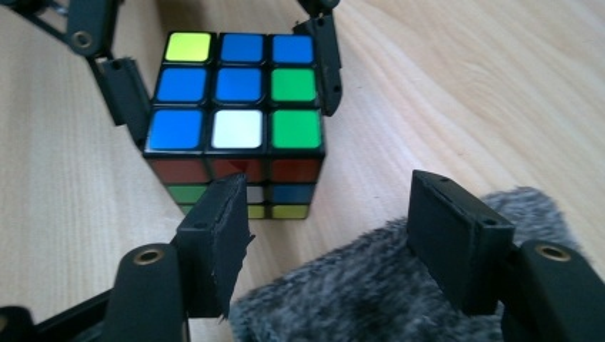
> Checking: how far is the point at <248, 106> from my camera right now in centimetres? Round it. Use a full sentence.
The camera sees the point at <248, 106> at a depth of 9 centimeters.
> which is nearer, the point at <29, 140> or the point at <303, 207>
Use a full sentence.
Of the point at <303, 207> and the point at <29, 140>, the one nearer the lens is the point at <303, 207>.
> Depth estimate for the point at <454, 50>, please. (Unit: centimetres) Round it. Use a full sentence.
The distance between the lens and the point at <454, 50> is 21 centimeters.
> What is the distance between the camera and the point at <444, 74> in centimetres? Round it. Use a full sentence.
The camera sees the point at <444, 74> at a depth of 20 centimeters.
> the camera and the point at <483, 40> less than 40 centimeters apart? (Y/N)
Y
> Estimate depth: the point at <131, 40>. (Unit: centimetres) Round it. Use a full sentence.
Seen from the camera, the point at <131, 40> lies at a depth of 19 centimeters.
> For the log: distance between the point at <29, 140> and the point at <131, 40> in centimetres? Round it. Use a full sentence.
The real-world distance between the point at <29, 140> and the point at <131, 40> is approximately 8 centimeters.
